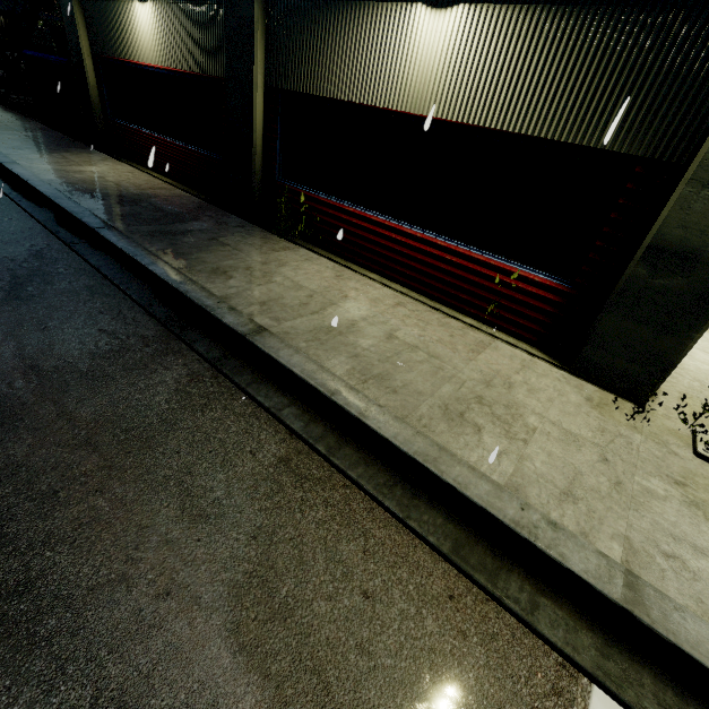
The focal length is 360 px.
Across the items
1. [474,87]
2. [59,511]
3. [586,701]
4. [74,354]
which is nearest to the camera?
[586,701]

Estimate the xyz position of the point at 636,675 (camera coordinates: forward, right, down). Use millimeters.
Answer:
(2215, 1729, 1974)

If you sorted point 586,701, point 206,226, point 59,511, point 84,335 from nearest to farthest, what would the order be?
point 586,701 → point 59,511 → point 84,335 → point 206,226

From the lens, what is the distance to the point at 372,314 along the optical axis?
5221mm

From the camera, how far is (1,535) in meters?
2.31

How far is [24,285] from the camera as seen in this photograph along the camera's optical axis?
4.78 m

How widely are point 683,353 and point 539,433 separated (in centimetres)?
221

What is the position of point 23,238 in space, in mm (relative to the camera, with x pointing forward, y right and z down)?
(5951, -5459, -1915)

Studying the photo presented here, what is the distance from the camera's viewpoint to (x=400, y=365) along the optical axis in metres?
4.25

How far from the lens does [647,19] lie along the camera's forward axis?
146 inches

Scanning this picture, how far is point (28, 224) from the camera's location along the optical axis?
6.44 m

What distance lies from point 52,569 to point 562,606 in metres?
3.32

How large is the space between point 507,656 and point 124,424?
3.38m

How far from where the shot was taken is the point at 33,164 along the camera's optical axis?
8775 mm

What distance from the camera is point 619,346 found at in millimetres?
4623

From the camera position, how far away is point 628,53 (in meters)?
3.88

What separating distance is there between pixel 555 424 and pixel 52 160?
42.3 feet

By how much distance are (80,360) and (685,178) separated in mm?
6581

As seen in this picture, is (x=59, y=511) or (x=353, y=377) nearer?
(x=59, y=511)

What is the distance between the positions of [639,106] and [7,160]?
12.4 metres

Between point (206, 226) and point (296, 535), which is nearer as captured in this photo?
point (296, 535)

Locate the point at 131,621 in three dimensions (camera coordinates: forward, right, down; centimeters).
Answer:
(206, -128, 154)

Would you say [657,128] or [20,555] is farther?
[657,128]
